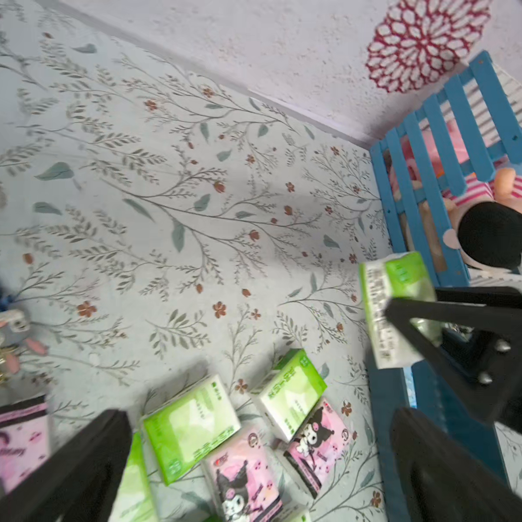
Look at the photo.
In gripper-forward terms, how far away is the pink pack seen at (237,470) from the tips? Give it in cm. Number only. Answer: 9.0
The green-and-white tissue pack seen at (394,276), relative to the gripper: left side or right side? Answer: right
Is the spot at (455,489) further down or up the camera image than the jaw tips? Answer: down
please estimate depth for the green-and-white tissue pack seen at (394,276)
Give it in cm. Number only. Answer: 20.7
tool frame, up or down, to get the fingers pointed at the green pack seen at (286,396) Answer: down
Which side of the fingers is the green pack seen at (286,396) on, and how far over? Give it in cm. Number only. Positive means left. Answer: -2.0
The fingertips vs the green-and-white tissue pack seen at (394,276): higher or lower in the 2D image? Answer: lower
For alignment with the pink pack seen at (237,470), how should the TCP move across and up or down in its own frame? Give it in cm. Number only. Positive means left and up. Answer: [2.7, -18.7]
